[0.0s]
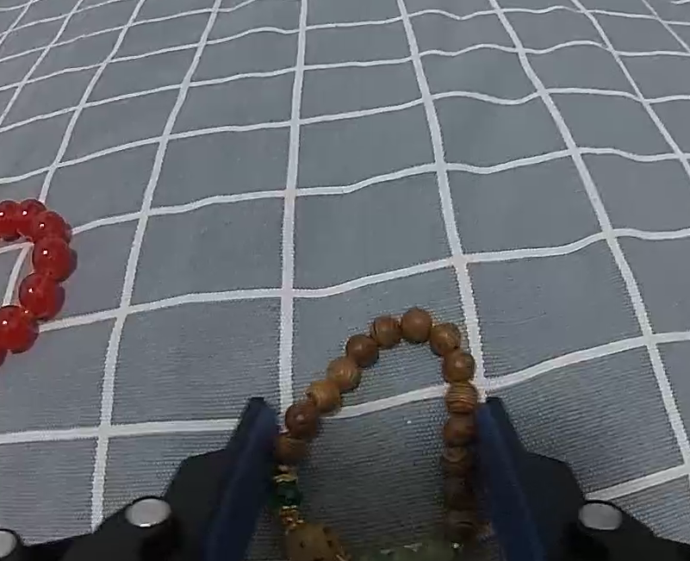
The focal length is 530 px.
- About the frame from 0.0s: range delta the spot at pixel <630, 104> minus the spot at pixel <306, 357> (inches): 2
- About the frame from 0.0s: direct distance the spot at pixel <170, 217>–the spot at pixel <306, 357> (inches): 3
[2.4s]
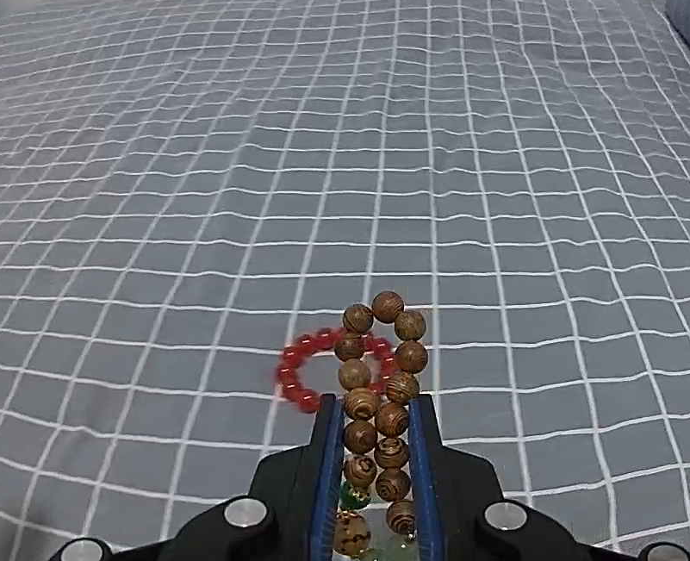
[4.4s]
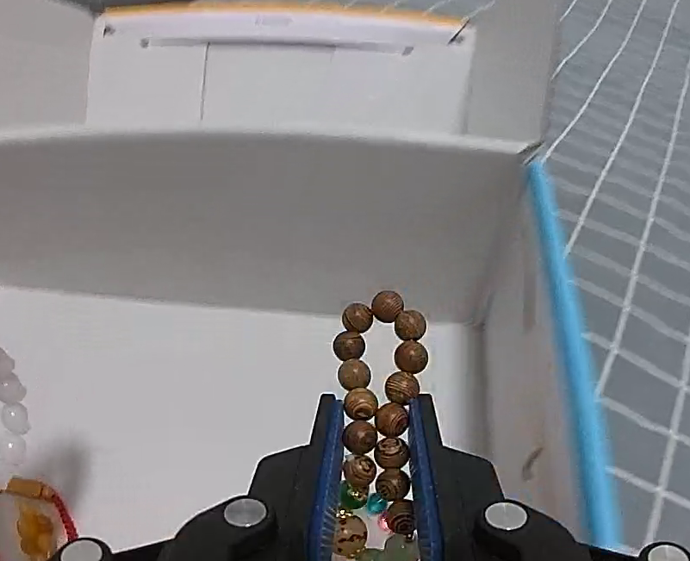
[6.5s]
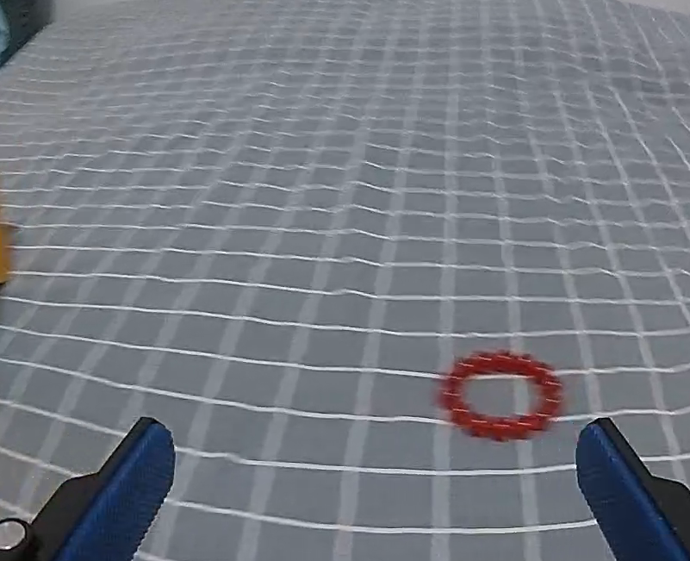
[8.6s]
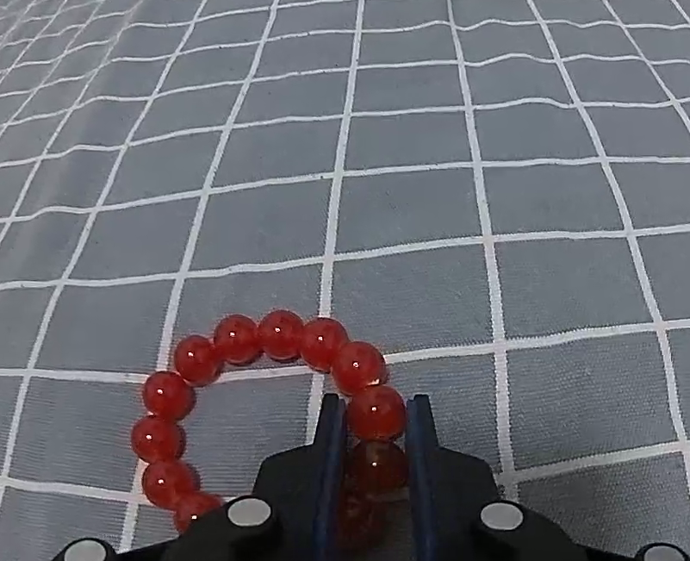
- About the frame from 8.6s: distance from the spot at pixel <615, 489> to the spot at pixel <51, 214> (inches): 9
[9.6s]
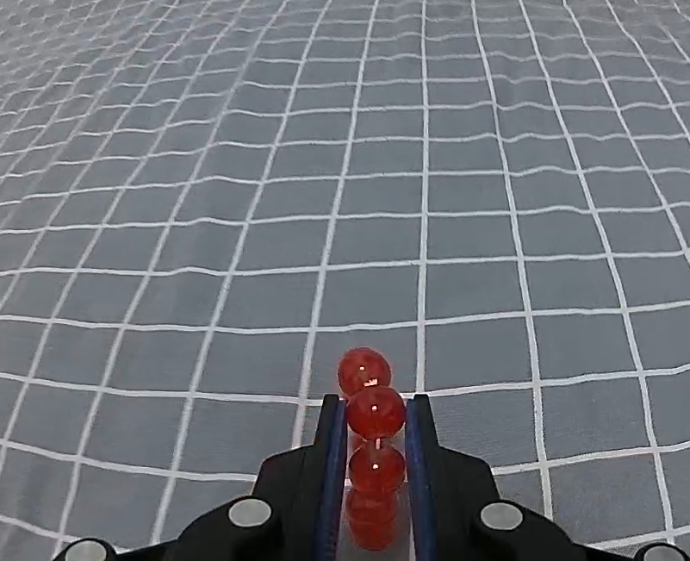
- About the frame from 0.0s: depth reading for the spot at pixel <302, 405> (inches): 5
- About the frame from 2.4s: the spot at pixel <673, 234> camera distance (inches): 16
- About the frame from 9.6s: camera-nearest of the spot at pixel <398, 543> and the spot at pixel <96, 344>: spot at pixel <398, 543>
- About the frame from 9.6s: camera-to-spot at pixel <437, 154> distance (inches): 13
